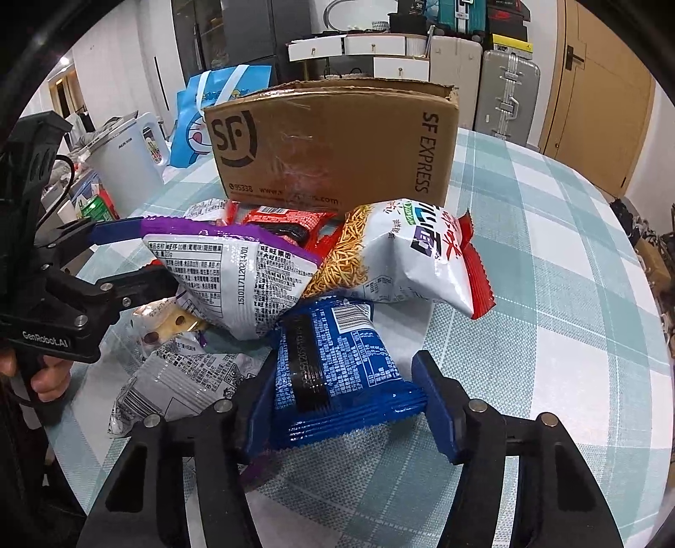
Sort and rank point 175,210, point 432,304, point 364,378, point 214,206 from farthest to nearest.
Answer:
point 175,210 > point 214,206 > point 432,304 > point 364,378

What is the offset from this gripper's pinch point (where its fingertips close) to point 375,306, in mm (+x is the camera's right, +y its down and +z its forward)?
(14, -28, 26)

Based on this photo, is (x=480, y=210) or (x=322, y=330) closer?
(x=322, y=330)

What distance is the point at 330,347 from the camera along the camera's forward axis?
106 millimetres

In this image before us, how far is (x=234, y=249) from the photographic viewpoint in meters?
0.10

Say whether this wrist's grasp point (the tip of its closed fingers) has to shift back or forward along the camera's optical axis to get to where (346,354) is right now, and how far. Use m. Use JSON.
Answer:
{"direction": "back", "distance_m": 0.026}

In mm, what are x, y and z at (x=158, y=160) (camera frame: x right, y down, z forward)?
(-501, -346, 474)

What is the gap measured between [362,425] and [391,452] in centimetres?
3.7

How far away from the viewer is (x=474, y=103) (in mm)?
1083

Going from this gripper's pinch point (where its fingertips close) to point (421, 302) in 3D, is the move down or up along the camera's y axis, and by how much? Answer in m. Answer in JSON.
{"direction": "up", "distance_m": 0.030}

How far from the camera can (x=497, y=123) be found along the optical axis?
1.09 m

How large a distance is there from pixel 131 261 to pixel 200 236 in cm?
19.5

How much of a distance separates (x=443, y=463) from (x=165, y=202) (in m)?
0.40

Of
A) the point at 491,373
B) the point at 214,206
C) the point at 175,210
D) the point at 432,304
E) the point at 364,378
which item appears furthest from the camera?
the point at 175,210

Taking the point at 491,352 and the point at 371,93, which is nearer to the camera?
the point at 371,93

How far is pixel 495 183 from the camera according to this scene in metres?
0.25

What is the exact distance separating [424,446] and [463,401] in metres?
0.04

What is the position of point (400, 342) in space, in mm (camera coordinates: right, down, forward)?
(28, 28, 140)

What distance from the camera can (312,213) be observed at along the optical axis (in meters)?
0.17

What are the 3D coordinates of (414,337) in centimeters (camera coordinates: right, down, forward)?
(3.6, 2.6, 14.1)

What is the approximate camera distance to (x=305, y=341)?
109 mm

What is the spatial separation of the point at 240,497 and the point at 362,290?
0.11m

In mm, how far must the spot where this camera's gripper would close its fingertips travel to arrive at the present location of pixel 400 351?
28

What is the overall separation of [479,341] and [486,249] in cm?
8.4

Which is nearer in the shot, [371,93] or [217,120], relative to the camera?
[371,93]

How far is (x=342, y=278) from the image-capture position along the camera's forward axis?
125mm

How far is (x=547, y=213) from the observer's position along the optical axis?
21.5 centimetres
